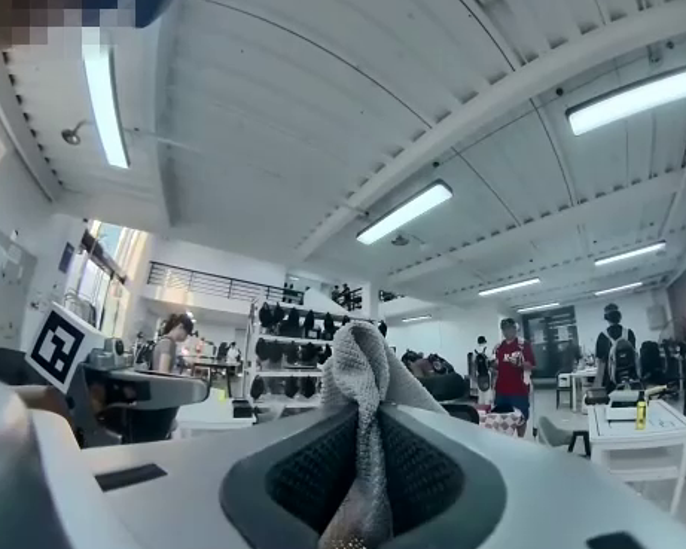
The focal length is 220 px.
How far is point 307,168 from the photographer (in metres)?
2.132

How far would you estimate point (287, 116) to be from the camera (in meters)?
1.592

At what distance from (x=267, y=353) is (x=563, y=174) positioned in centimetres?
384.7

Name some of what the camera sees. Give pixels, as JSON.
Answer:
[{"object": "cloth", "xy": [360, 397]}]

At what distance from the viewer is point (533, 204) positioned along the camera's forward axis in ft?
6.913

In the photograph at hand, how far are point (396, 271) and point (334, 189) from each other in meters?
2.522

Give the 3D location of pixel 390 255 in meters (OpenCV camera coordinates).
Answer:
(0.808, -0.336, 3.778)

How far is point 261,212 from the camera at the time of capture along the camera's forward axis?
282.3 centimetres

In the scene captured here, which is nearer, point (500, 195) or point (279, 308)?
point (500, 195)

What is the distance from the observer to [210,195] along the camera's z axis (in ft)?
8.156

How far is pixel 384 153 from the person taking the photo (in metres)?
1.874

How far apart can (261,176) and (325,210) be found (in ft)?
2.791

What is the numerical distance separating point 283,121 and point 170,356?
7.238 ft

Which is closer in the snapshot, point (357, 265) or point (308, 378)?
point (308, 378)

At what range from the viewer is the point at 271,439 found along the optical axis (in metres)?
0.070

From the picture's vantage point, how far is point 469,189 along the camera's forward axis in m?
2.132

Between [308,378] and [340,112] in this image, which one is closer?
[340,112]

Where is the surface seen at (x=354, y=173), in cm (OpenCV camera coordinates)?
(10.3, -100.5, 214.1)
